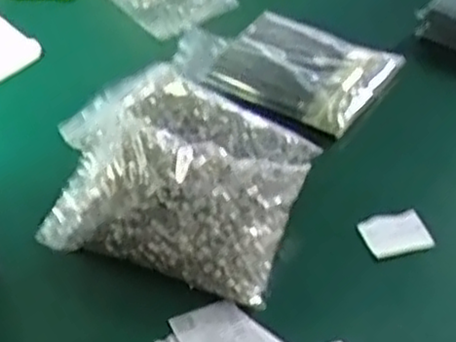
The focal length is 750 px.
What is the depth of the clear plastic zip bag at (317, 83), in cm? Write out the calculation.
Edge pixels: (231, 40), (375, 99)
True span ≈ 17.6 cm
Span in pixels = √((375 − 231)² + (99 − 40)²) = 156 px
Distance from the camera = focal length × true span ÷ span in pixels = 750 × 17.6 ÷ 156 = 84.6 cm
